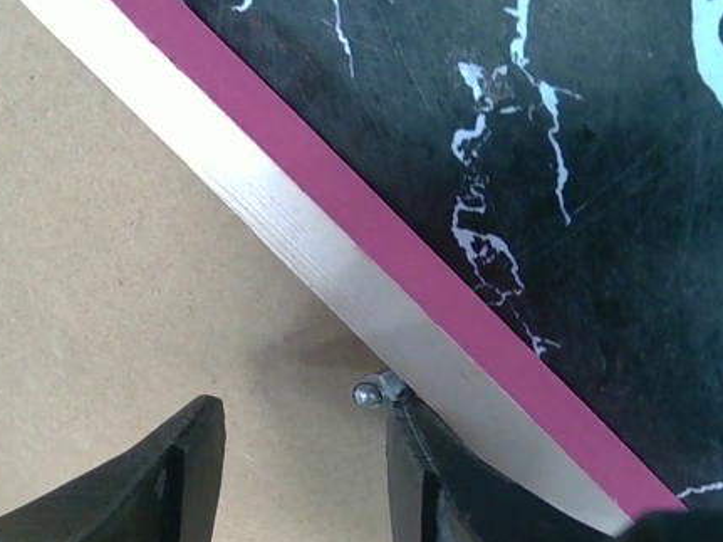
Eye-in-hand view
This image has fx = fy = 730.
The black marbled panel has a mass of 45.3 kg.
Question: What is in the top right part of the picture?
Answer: It is a black marbled surface with white veins.

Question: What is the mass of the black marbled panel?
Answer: Its mass is 45.3 kg.

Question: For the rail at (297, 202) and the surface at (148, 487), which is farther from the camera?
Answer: The rail at (297, 202).

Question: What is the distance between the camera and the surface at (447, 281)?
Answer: 145 mm.

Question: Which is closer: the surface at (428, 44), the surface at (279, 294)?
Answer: The surface at (428, 44).

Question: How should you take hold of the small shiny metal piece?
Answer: Close your fingers on it gently and avoid scraping the strip next to it.

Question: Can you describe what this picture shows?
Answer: Two dark gripper fingers are beside a small shiny metal piece at the edge of a pink-and-silver strip, which runs diagonally between a plain tan surface and a black marbled one with white veins.

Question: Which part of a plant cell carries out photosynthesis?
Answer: The chloroplast carries out photosynthesis.

